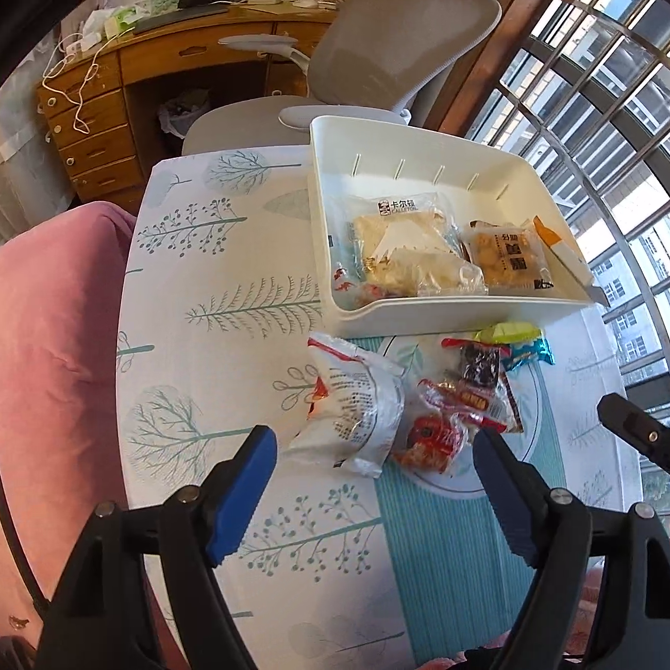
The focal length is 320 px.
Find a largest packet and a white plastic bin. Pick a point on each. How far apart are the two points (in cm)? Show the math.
Largest packet: pixel (353, 407), depth ≈ 21.6 cm
White plastic bin: pixel (456, 310), depth ≈ 25.4 cm
Offset in the image plane ≈ 10.9 cm
Depth offset = 25.4 - 21.6 = 3.8 cm
Total distance = √(offset in the image plane² + depth offset²) = √(10.9² + 3.8²) = 11.5 cm
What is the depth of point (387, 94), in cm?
51.5
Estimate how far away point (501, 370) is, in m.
0.31
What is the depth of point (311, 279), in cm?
30.6
